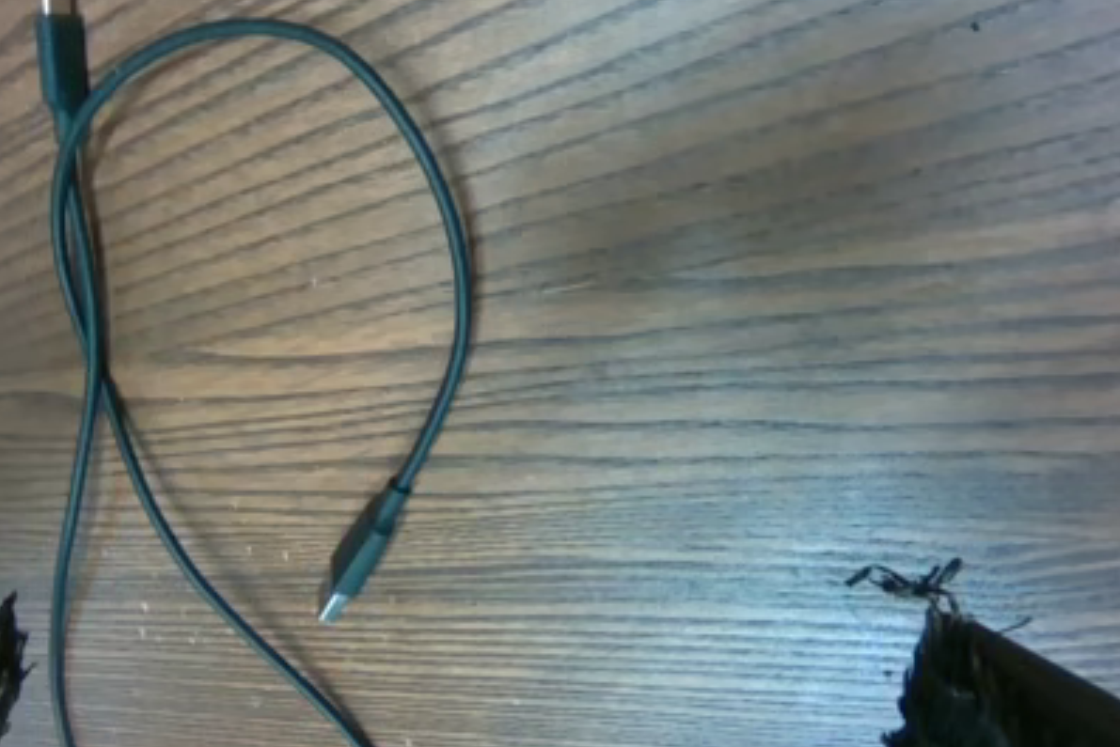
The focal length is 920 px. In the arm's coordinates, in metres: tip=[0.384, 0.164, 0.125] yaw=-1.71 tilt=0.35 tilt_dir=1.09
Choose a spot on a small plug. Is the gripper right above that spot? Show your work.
Small plug: pixel (359, 551)
Spot straight below the gripper: (654, 310)
Offset right in the picture ≈ -0.073 m
Offset up in the picture ≈ -0.075 m
Picture right, in the arm's axes = (cos(yaw), sin(yaw)) = (cos(-1.71), sin(-1.71)) = (-0.139, -0.990)
Picture up, in the arm's axes = (-sin(yaw), cos(yaw)) = (0.990, -0.139)
Move = offset right × picture right + offset up × picture up = -0.073 × (-0.139, -0.990) + (-0.075) × (0.990, -0.139) = (-0.064, 0.083) m
Target = tip + move = (0.384, 0.164) + (-0.064, 0.083) = (0.320, 0.247) m
Length of the move = √((-0.064)² + 0.083²) = 0.105 m
Lined up (within 0.02 m)? 0.105 ≥ 0.02, so no
